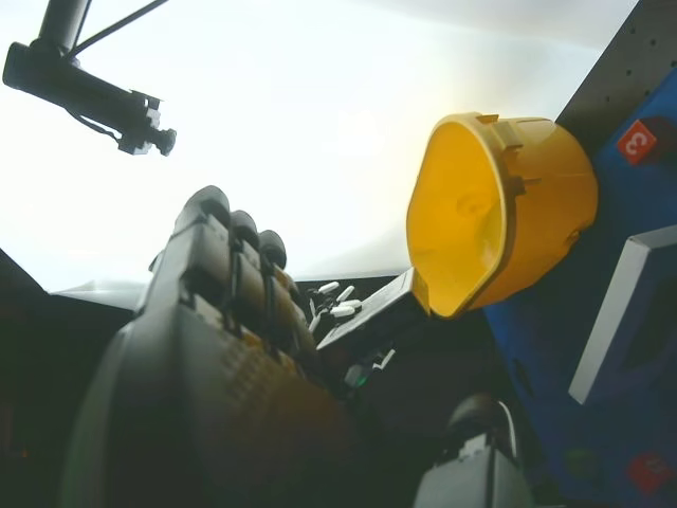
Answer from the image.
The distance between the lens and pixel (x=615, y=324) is 28.7 centimetres.
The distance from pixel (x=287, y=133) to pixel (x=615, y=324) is 42.2 centimetres.
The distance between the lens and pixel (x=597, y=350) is 31.3 centimetres.
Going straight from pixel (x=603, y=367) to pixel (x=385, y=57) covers 39.0 centimetres.
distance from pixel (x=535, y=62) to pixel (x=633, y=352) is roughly 34.1 centimetres
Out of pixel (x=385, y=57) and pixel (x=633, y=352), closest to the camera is pixel (x=633, y=352).
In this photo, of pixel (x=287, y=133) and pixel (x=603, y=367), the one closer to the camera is pixel (x=603, y=367).
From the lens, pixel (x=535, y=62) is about 41.6 centimetres away.
